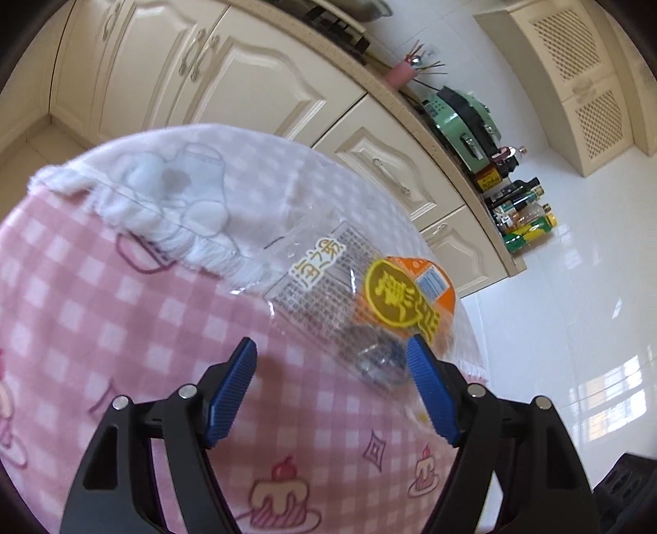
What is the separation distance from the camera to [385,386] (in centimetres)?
17.2

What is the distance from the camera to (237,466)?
0.086m

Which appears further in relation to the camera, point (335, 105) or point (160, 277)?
point (335, 105)

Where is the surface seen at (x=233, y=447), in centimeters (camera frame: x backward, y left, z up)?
(-9.0, 4.5, -7.9)

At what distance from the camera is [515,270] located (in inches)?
30.67

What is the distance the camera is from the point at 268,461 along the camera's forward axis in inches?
3.80

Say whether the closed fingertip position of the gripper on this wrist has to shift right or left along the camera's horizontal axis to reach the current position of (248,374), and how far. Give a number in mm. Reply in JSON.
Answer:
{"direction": "left", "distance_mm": 35}

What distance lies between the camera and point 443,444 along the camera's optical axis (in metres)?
0.190

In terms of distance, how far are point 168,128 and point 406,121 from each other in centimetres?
51.6

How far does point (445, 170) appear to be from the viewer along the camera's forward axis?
564 mm

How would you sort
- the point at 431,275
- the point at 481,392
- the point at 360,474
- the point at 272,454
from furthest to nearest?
the point at 431,275, the point at 360,474, the point at 272,454, the point at 481,392

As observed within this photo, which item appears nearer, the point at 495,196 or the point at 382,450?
the point at 382,450

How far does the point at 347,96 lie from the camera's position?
1.522 ft

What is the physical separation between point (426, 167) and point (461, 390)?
62.1 cm

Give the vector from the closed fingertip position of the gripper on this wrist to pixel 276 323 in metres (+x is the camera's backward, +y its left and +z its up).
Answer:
(-0.007, 0.030, 0.008)

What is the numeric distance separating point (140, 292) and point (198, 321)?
3.2 cm

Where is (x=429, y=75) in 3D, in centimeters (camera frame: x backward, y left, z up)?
(-74.7, -41.1, 83.1)

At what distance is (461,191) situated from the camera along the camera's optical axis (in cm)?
60.0

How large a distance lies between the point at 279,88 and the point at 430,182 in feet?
1.483

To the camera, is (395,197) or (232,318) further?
(395,197)

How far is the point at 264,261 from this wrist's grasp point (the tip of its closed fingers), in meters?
0.060

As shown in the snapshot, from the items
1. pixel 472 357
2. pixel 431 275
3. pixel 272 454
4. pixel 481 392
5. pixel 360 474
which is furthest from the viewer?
pixel 472 357

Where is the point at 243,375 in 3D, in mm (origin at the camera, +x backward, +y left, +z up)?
(-92, 35, -40)

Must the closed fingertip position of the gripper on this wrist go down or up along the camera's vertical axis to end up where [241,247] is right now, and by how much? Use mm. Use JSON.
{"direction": "up", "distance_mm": 50}

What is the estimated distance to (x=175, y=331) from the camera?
97 millimetres

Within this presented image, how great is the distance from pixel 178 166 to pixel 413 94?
1.028m

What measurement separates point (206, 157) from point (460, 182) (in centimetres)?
63.2
